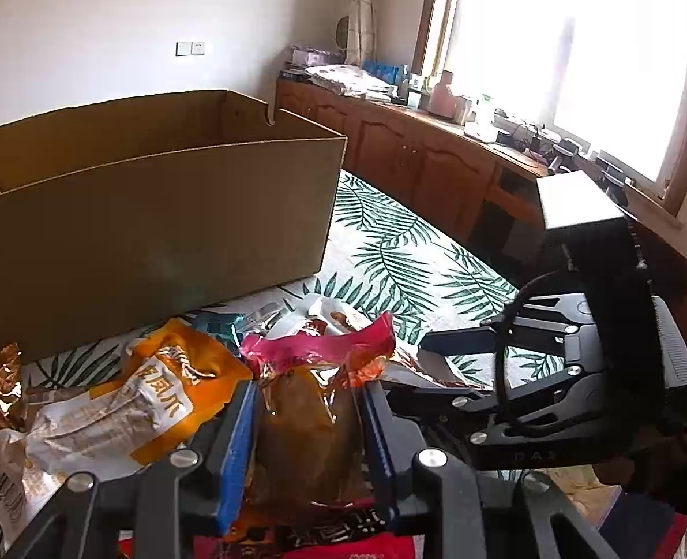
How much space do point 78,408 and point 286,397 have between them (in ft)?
0.385

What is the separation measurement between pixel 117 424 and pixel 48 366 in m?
0.102

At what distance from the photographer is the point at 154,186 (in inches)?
6.56

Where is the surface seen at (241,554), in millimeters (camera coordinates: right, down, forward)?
(-32, 91, 87)

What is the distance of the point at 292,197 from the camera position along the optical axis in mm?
236

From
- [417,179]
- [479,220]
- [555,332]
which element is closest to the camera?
[555,332]

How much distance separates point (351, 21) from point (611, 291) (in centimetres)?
218.2

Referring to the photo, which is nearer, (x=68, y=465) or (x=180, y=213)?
(x=68, y=465)

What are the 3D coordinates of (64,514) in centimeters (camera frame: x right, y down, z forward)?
(-5.7, 4.8, 4.3)

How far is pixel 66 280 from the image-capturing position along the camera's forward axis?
0.159 m

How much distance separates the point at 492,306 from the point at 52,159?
48.6 cm

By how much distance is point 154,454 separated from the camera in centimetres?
13.3

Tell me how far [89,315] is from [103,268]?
3.7 centimetres

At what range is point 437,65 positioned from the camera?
1.672 meters

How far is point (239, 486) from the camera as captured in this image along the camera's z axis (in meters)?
0.075

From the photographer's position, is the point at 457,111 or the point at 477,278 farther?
the point at 457,111

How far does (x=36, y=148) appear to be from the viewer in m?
0.250

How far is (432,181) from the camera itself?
55.40 inches

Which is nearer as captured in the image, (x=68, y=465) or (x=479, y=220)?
(x=68, y=465)

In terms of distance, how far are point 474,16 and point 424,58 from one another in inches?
15.81

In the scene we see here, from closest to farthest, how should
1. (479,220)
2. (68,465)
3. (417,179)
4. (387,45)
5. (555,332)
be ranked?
1. (68,465)
2. (555,332)
3. (479,220)
4. (417,179)
5. (387,45)

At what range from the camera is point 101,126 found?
291 millimetres

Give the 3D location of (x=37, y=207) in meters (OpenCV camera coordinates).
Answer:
(-0.150, -0.039, 0.125)
